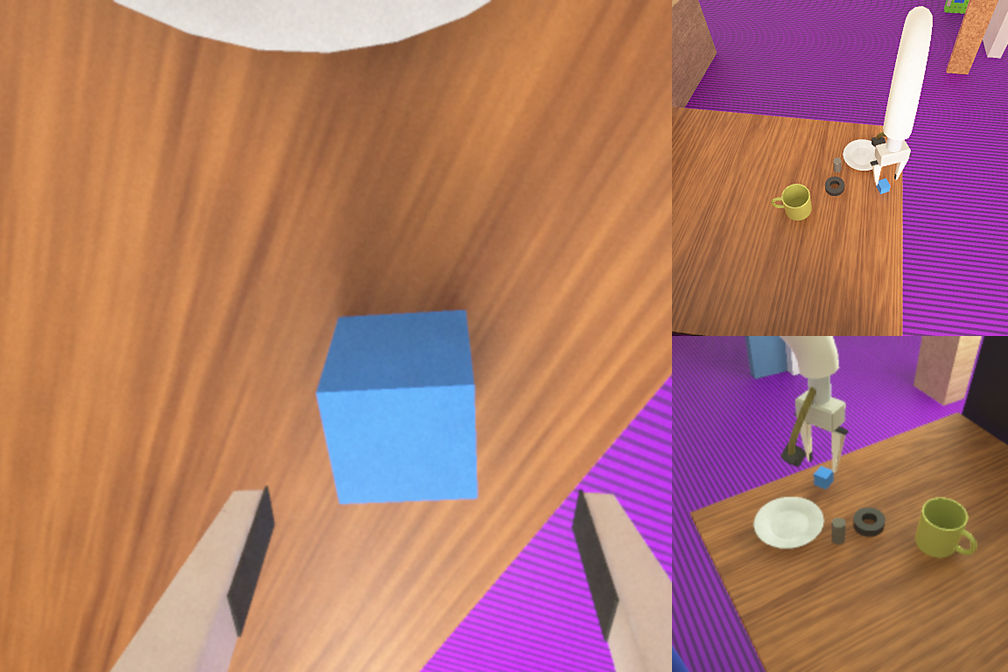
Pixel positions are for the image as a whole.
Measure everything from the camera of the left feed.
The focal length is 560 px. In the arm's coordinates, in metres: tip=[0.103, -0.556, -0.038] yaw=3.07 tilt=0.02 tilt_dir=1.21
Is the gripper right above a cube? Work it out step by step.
Cube: pixel (401, 408)
Spot straight below the gripper: (423, 456)
Offset right in the image ≈ -0.005 m
Offset up in the image ≈ 0.014 m
Image right, in the arm's axes = (cos(yaw), sin(yaw)) = (cos(3.07), sin(3.07)) = (-0.997, 0.072)
Image up, in the arm's axes = (-sin(yaw), cos(yaw)) = (-0.072, -0.997)
Move = offset right × image right + offset up × image up = -0.005 × (-0.997, 0.072) + 0.014 × (-0.072, -0.997) = (0.004, -0.014) m
Target = tip + move = (0.103, -0.556) + (0.004, -0.014) = (0.107, -0.570) m
Length of the move = √(0.004² + (-0.014)²) = 0.015 m
Lined up (within 0.02 m)? 0.015 < 0.02, so yes
